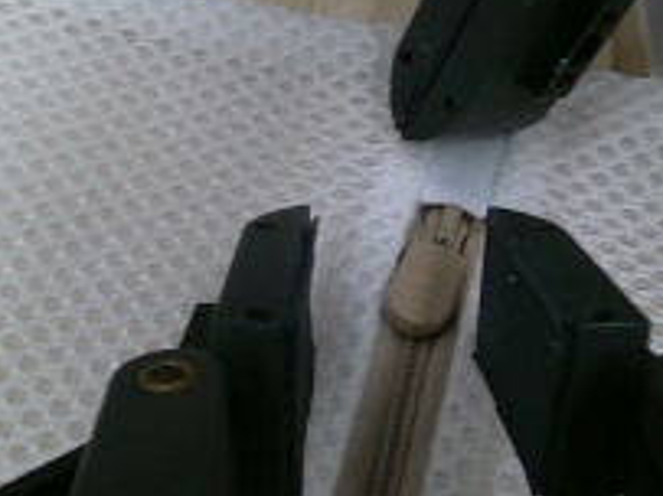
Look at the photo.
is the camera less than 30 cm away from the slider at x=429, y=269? yes
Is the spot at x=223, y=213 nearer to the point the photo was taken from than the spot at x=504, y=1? no
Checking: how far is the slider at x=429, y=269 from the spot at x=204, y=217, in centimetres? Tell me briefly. Around 3.8 cm, point to point.
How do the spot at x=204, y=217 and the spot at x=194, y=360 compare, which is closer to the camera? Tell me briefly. Closer: the spot at x=194, y=360
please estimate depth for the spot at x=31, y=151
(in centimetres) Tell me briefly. Looks like 12.3 cm.
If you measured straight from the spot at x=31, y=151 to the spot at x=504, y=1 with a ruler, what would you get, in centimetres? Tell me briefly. Estimated: 8.1 cm.
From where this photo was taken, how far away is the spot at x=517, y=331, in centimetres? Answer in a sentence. That's 7.7 cm.
